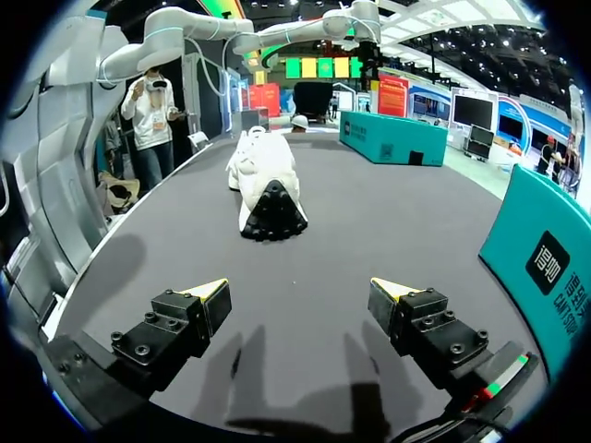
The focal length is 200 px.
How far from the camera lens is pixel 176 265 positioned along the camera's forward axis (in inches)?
7.96

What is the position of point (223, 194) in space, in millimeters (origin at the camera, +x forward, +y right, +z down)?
(371, -152, -37)

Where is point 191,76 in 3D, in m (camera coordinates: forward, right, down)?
(3.235, -2.540, -3.203)

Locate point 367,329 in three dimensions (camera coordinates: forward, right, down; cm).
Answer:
(13.7, 5.7, 9.9)

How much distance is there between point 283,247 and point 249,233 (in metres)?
0.047

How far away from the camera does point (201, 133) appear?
2114 mm

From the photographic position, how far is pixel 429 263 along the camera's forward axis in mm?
195

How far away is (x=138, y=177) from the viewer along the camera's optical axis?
1.592 meters

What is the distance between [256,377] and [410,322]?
116 millimetres

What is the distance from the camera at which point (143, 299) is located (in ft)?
0.494

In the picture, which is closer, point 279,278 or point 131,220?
point 279,278

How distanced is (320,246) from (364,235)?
0.063m

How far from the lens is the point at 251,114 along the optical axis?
2085 millimetres

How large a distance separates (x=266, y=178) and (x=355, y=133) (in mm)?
555

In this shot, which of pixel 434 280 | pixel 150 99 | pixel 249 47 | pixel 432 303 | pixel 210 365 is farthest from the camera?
pixel 150 99

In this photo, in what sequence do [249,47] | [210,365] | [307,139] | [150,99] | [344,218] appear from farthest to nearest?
[150,99] → [307,139] → [249,47] → [344,218] → [210,365]

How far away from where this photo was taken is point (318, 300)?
0.168 metres

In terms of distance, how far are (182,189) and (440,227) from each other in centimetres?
53.6

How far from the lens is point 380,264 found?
20.3 centimetres

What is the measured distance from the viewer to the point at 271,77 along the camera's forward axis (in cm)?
556.5

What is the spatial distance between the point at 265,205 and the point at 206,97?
5.303 metres

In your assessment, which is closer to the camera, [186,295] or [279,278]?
[186,295]

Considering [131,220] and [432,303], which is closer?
[432,303]
